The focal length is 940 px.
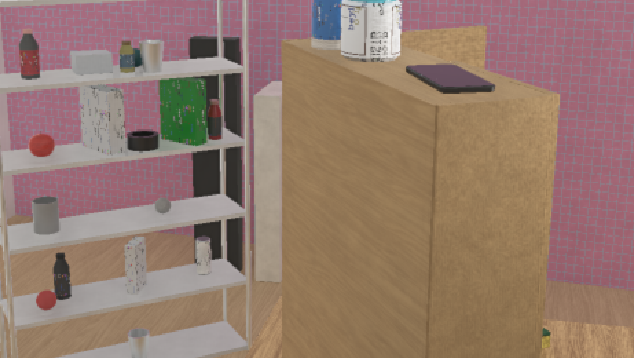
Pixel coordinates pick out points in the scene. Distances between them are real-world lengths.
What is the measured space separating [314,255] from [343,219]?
143 millimetres

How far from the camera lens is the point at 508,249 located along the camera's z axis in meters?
1.165

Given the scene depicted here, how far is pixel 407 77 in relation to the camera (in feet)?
4.018

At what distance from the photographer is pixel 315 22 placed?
1.428 metres

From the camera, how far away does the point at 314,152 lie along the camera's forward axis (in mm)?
1431

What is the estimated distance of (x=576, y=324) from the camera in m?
1.913

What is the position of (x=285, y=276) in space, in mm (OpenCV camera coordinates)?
(-54, 165, 1616)

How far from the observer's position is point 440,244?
1.123 metres

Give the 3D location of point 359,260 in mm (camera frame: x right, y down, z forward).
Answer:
(60, 114, 1318)

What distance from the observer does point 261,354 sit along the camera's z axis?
1.788 metres

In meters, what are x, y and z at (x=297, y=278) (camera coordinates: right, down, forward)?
(-0.031, 0.164, 1.560)

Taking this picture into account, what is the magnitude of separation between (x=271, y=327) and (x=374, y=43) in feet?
2.547

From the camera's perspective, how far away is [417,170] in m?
1.129

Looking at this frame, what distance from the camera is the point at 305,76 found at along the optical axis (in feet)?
4.687
